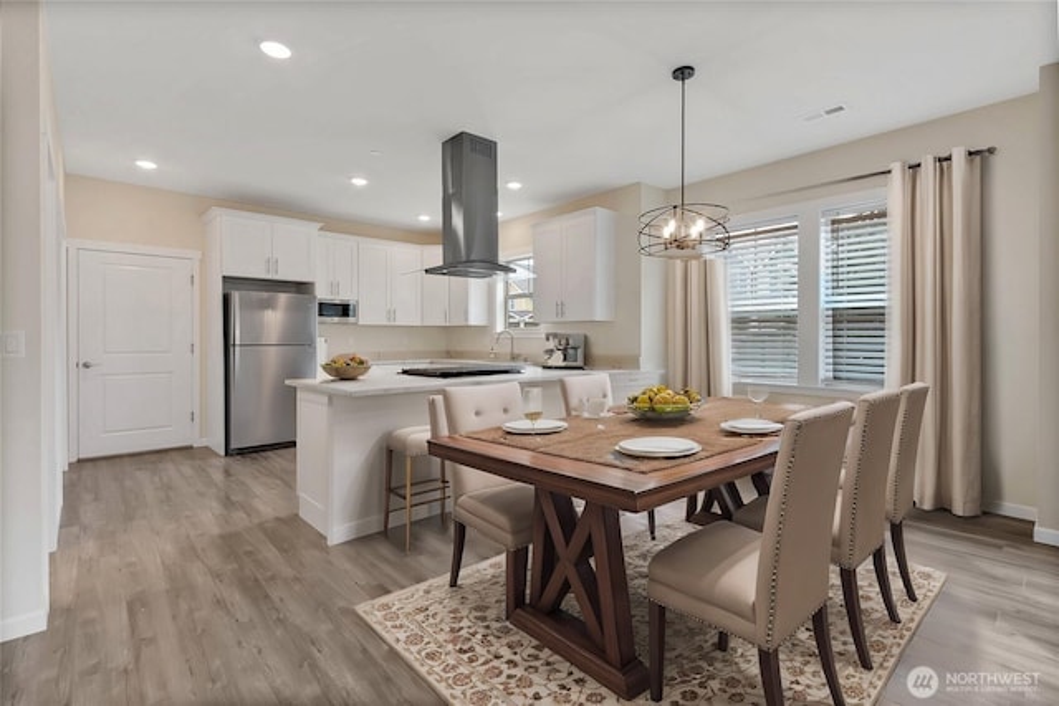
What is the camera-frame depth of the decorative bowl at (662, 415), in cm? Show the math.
Edges: (628, 412), (694, 412)
Physical size parallel to the image plane ~ 30.9 cm
Apparent size = 694 - 628 = 66 px
Focal length ~ 530 px
Depth = focal length * physical size / apparent size = 530 * 30.9 / 66 = 248.1 cm
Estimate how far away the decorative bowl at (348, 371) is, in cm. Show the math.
Edges: (321, 368), (369, 370)
Physical size parallel to the image plane ~ 29.5 cm
Apparent size = sqrt((369 - 321)**2 + (370 - 368)**2) = 48 px
Depth = focal length * physical size / apparent size = 530 * 29.5 / 48 = 325.7 cm
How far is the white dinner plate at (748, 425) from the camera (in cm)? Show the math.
Edges: (720, 426), (783, 426)
Physical size parallel to the image plane ~ 26.3 cm
Apparent size = 783 - 720 = 63 px
Depth = focal length * physical size / apparent size = 530 * 26.3 / 63 = 221.3 cm
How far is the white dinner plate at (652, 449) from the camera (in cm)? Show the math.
Edges: (614, 447), (702, 448)
Physical size parallel to the image plane ~ 30.6 cm
Apparent size = sqrt((702 - 614)**2 + (448 - 447)**2) = 88 px
Depth = focal length * physical size / apparent size = 530 * 30.6 / 88 = 184.3 cm
